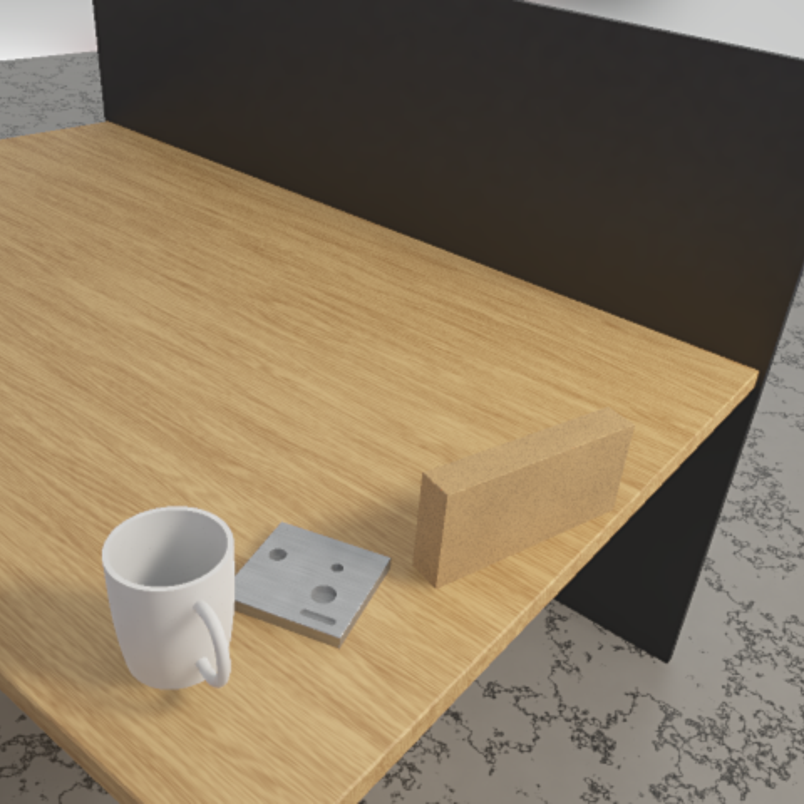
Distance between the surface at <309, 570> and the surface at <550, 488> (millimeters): 247 millimeters
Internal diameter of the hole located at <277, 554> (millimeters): 17 millimeters
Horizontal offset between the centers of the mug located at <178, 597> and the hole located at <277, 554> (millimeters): 129 millimeters
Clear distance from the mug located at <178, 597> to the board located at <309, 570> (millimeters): 15 millimeters
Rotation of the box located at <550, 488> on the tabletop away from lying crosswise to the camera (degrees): 34°
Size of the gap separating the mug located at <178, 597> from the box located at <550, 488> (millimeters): 183 millimeters
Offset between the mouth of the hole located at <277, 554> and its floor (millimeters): 8 millimeters
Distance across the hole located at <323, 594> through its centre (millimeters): 24 millimeters
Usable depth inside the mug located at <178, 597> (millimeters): 111 millimeters
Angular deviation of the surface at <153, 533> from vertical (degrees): 0°
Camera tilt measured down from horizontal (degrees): 32°
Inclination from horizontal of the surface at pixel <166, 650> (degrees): 86°
